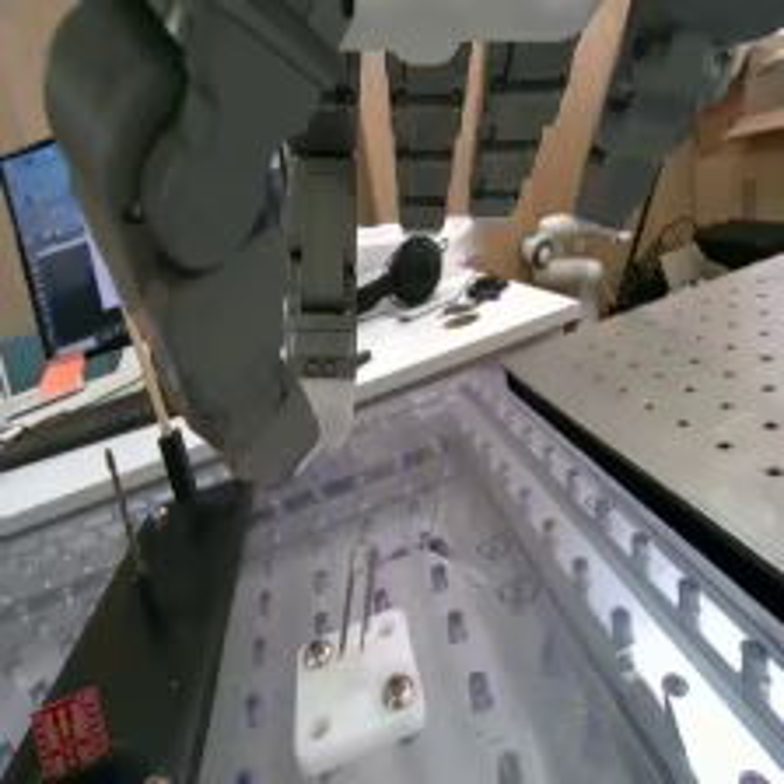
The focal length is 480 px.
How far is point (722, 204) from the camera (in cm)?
269.9
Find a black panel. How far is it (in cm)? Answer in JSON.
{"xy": [173, 614], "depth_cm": 20.9}
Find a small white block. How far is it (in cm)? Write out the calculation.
Pixel: (355, 701)
Endpoints: (296, 712), (415, 672)
Apparent size = √((415 − 296)² + (712 − 672)²) = 126 px
Physical size ≈ 3.9 cm
Depth = focal length × physical size ÷ apparent size = 480 × 3.9 ÷ 126 = 14.9 cm
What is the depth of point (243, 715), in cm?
16.4
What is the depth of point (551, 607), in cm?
16.8
